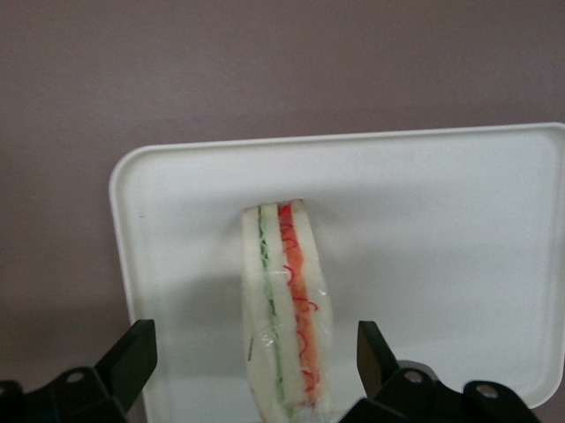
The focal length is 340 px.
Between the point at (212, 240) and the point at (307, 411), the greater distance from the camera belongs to the point at (212, 240).
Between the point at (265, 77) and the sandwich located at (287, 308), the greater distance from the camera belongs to the point at (265, 77).
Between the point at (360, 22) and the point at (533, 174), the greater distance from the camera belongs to the point at (533, 174).
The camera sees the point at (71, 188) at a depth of 25 cm.
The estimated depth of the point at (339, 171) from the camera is 27 cm.
